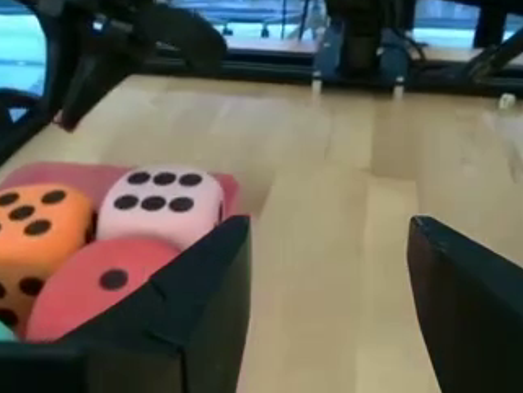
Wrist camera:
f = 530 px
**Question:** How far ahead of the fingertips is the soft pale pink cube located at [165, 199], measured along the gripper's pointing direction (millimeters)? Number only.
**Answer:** 224

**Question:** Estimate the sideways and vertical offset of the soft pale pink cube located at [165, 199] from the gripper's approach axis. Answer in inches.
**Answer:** left: 3.4 and down: 3.9

